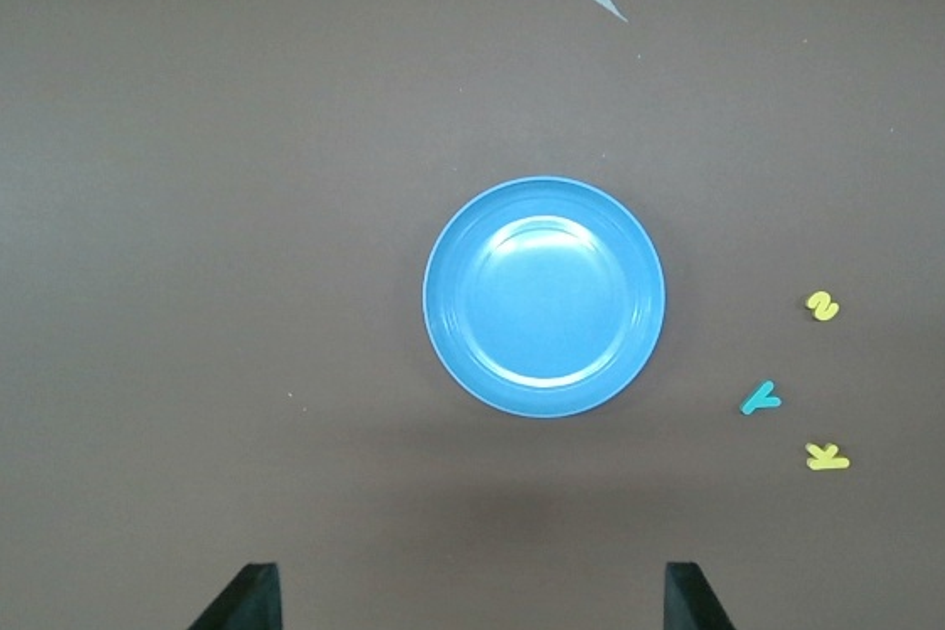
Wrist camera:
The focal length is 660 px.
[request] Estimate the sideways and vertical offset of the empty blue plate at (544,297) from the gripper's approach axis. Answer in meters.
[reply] 0.034 m right, 0.056 m up
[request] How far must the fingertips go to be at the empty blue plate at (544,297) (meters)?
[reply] around 0.400 m
